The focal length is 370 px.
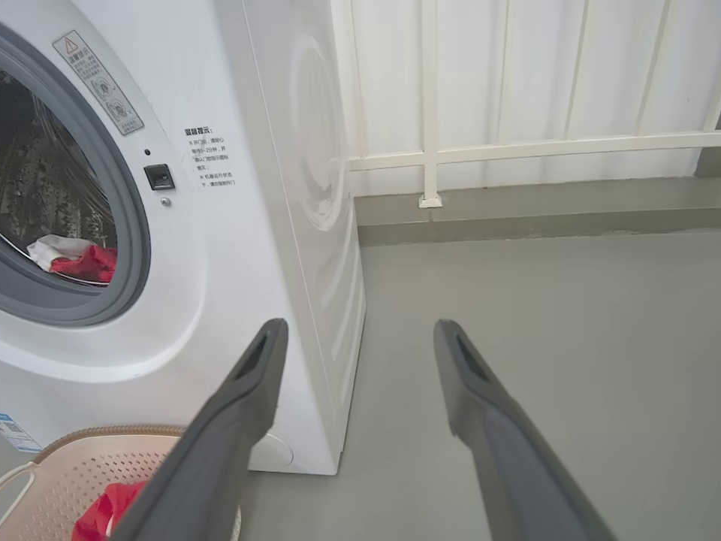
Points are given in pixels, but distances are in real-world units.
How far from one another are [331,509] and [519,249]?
0.884 metres

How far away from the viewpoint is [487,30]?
1.067 m

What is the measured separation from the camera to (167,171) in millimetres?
322

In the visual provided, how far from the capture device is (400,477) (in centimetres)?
53.4

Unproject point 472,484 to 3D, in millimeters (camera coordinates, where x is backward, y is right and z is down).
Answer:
(-514, 162, 312)

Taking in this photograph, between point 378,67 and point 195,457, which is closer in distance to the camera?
point 195,457

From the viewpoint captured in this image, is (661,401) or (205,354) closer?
(205,354)

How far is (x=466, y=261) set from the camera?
107.3cm

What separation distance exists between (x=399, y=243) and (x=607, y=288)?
23.26 inches

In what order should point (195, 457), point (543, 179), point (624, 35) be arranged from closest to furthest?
point (195, 457) < point (624, 35) < point (543, 179)

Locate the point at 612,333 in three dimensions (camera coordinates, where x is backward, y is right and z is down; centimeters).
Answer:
(-74.9, 51.3, 12.8)

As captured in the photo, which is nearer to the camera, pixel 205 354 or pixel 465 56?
pixel 205 354

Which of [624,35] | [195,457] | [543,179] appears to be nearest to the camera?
[195,457]

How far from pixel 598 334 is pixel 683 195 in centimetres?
67.8

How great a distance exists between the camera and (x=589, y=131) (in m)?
1.159

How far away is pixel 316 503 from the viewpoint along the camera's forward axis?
0.514 m

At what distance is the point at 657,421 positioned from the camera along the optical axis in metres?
0.561

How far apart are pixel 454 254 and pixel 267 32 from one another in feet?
2.905

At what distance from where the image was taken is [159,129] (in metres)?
0.305

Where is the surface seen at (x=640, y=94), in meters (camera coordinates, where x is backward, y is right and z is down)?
(-1.095, 0.802, -0.506)

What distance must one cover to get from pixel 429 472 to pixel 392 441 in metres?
0.079

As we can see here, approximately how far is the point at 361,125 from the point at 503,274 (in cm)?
64.0

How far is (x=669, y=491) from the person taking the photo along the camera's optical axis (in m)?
0.468
